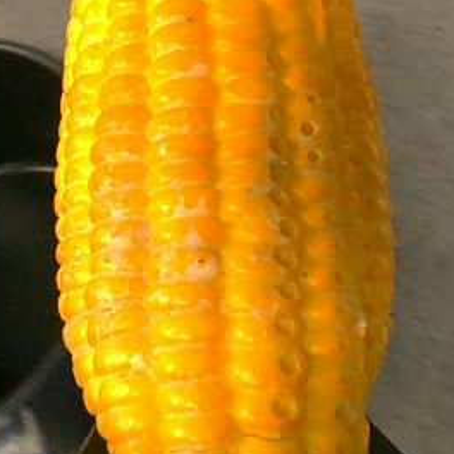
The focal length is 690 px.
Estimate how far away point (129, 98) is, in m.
0.085
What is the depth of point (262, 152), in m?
0.080
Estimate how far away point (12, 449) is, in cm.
20.1
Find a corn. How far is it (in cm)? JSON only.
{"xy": [222, 179], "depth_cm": 8.0}
